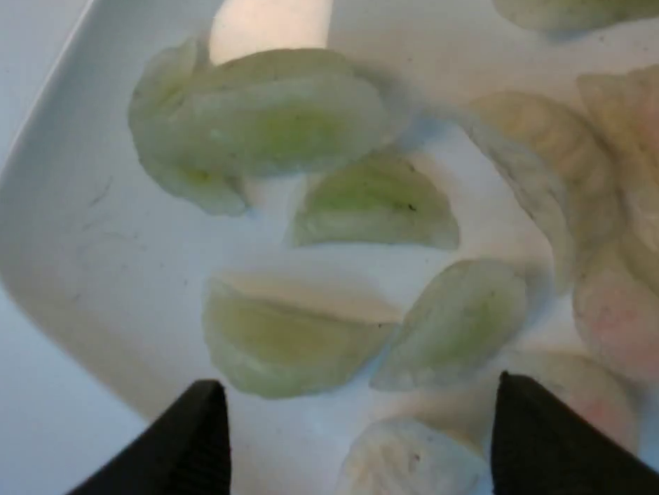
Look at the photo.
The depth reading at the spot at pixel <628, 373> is 16.7 cm.
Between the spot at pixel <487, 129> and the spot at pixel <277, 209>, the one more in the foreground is the spot at pixel <487, 129>.
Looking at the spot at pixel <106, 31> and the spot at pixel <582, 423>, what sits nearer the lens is the spot at pixel <582, 423>.
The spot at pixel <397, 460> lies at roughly 17.2 cm from the camera.
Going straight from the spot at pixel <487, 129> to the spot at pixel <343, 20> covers 4.6 cm.
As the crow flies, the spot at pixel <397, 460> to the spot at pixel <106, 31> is 14.0 cm.
